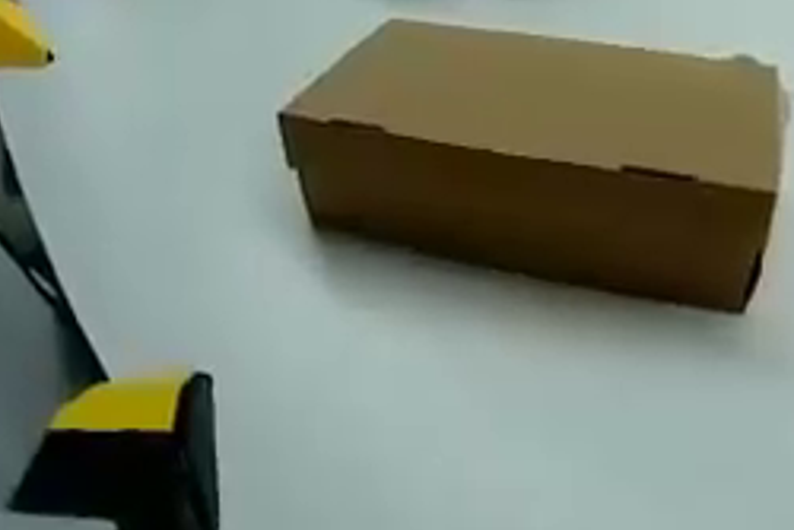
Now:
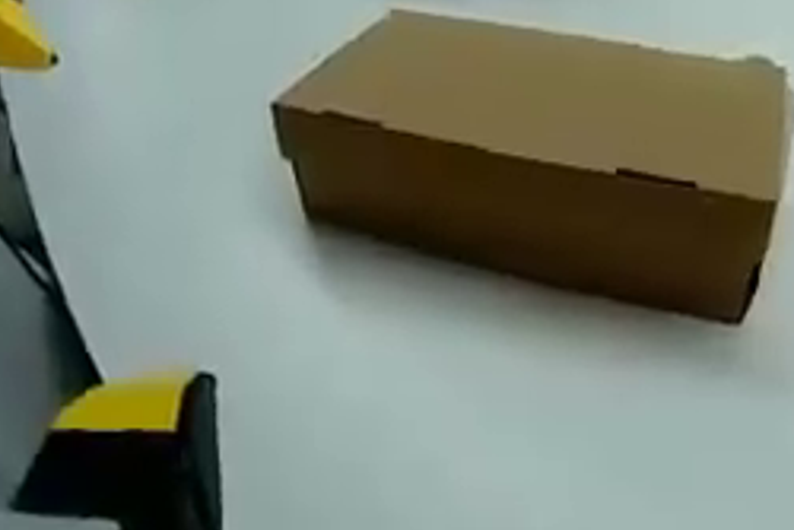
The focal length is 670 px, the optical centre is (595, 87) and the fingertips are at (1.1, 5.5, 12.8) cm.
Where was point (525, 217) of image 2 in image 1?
[530, 216]
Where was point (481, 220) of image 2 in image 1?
[486, 220]
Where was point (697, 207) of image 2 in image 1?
[696, 200]
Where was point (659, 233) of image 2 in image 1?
[660, 228]
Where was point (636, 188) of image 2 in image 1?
[640, 184]
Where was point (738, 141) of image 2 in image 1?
[739, 136]
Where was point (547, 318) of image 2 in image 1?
[550, 314]
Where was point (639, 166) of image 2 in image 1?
[645, 163]
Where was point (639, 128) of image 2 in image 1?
[640, 126]
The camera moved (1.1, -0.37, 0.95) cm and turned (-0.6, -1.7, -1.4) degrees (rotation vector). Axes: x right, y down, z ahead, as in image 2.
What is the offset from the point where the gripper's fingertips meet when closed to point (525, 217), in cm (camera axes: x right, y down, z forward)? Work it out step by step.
Match in image 1: (530, 216)
Lens distortion: small
Without the rotation = (530, 216) rotated by (0.6, 1.7, 1.4) degrees = (547, 207)
Parallax in x = 547 - 525 = 22 px
Pixels from centre = 547 - 595 = -48 px
Depth = (focal length · move right - pixels from centre · move ahead) / parallax = (670 · 1.1 - (-48) · 0.95) / 22 = (737 - (-45.6)) / 22 = 782.6 / 22 = 35.6 cm
Right of the camera = (x - centre x) · depth / focal length = (525 - 595) · 35.6 / 670 = -3.7 cm
Down from the camera = (y - centre y) · depth / focal length = (217 - 87) · 35.6 / 670 = 6.9 cm
From the fingertips = (right, down, depth) - fingertips = (-3.7, 6.9, 35.6) - (1.1, 5.5, 12.8) = (-4.8, 1.4, 22.8) cm
Would the fingertips close on that exact spot? no
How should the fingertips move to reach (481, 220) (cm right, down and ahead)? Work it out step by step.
Match in image 1: (486, 220)
Lens distortion: small
Without the rotation = (486, 220) rotated by (0.6, 1.7, 1.4) degrees = (503, 210)
Parallax in x = 503 - 481 = 22 px
Pixels from centre = 503 - 595 = -92 px
Depth = (focal length · move right - pixels from centre · move ahead) / parallax = (670 · 1.1 - (-92) · 0.95) / 22 = (737 - (-87.4)) / 22 = 824.4 / 22 = 37.5 cm
Right of the camera ≈ -6.6 cm
Down from the camera ≈ 7.6 cm
From the fingertips = (right, down, depth) - fingertips = (-6.6, 7.6, 37.5) - (1.1, 5.5, 12.8) = (-7.7, 2.1, 24.7) cm
Would the fingertips close on that exact spot? no
